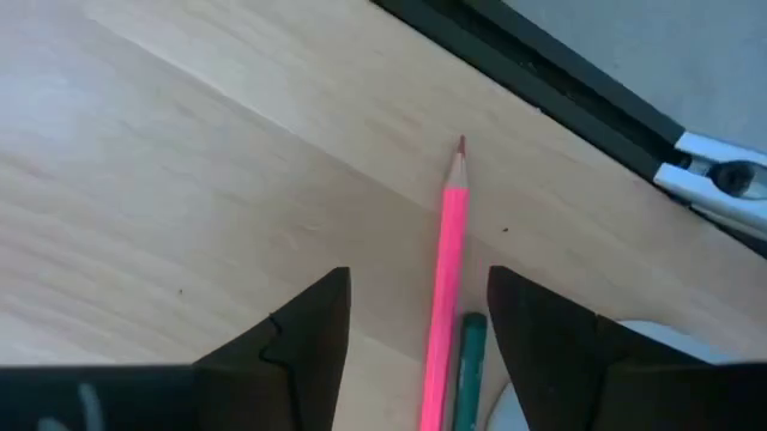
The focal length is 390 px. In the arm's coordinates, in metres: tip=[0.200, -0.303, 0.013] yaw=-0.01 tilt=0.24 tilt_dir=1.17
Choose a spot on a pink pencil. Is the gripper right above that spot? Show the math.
Pink pencil: pixel (451, 287)
Spot straight below the gripper: (412, 269)
Offset right in the picture ≈ 0.012 m
Offset up in the picture ≈ -0.006 m
Picture right, in the arm's axes = (cos(yaw), sin(yaw)) = (cos(-0.01), sin(-0.01)) = (1.000, -0.010)
Picture up, in the arm's axes = (-sin(yaw), cos(yaw)) = (0.010, 1.000)
Move = offset right × picture right + offset up × picture up = 0.012 × (1.000, -0.010) + (-0.006) × (0.010, 1.000) = (0.012, -0.006) m
Goal = tip + move = (0.200, -0.303) + (0.012, -0.006) = (0.212, -0.309) m
Length of the move = √(0.012² + (-0.006)²) = 0.013 m
Lined up (within 0.02 m)? 0.013 < 0.02, so yes
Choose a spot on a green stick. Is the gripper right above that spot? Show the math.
Green stick: pixel (467, 365)
Spot straight below the gripper: (412, 269)
Offset right in the picture ≈ 0.019 m
Offset up in the picture ≈ -0.034 m
Picture right, in the arm's axes = (cos(yaw), sin(yaw)) = (cos(-0.01), sin(-0.01)) = (1.000, -0.010)
Picture up, in the arm's axes = (-sin(yaw), cos(yaw)) = (0.010, 1.000)
Move = offset right × picture right + offset up × picture up = 0.019 × (1.000, -0.010) + (-0.034) × (0.010, 1.000) = (0.019, -0.034) m
Goal = tip + move = (0.200, -0.303) + (0.019, -0.034) = (0.219, -0.337) m
Length of the move = √(0.019² + (-0.034)²) = 0.039 m
Lined up (within 0.02 m)? 0.039 ≥ 0.02, so no
